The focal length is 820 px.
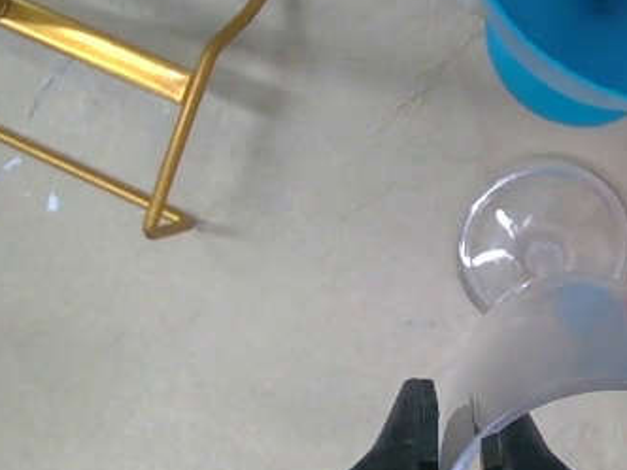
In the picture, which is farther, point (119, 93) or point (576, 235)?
point (119, 93)

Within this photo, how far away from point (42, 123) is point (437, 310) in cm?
17.3

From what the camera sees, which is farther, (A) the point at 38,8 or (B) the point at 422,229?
(B) the point at 422,229

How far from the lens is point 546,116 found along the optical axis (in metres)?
0.307

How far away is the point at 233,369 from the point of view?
0.347 metres

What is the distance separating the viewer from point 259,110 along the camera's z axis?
0.334m

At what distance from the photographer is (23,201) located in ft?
1.181

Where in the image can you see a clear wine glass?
[601, 350]

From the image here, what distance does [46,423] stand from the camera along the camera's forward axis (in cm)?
36.9

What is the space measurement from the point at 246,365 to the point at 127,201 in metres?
0.081

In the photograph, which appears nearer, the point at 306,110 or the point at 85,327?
the point at 306,110

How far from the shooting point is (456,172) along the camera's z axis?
0.319 m

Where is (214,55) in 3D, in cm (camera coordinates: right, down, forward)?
(-3.1, -5.9, 29.1)

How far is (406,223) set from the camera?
0.325 m

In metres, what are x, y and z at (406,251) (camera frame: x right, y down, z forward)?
(0.038, 0.007, 0.326)

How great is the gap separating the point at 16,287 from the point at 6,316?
0.043 feet

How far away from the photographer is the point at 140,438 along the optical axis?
0.360 metres

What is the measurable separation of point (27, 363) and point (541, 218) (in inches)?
8.75
